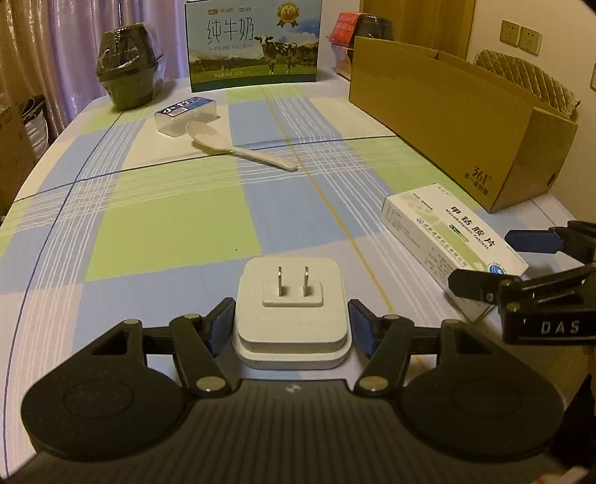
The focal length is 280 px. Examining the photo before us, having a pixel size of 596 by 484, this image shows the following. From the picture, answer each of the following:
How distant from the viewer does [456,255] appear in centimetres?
17.5

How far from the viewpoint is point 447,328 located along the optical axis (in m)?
0.08

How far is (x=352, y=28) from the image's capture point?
0.48 m

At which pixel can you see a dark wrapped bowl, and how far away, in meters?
(129, 69), 0.374 meters

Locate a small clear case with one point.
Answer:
(186, 114)

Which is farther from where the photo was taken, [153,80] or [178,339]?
[153,80]

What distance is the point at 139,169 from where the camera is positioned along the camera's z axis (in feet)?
0.95

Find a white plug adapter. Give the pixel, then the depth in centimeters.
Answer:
(292, 317), 13.1 centimeters

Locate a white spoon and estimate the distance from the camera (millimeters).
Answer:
(238,147), 315 millimeters

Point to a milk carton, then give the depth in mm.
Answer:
(253, 45), 463 mm

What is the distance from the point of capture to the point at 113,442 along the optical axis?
1.36 inches

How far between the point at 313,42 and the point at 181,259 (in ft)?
1.76

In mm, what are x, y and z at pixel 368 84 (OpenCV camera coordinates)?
(125, -251, 398)

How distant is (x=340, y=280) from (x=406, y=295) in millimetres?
67

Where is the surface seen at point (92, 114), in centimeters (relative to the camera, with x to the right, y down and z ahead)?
(-44.4, -26.9, 45.2)

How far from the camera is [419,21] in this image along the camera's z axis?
0.63 meters

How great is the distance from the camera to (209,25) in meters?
0.41

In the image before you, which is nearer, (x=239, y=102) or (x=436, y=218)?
(x=436, y=218)

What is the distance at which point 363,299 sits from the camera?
179 mm

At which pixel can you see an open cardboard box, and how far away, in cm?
(466, 123), 24.8 cm

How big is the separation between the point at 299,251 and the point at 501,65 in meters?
0.99

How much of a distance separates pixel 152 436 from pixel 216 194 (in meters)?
0.24
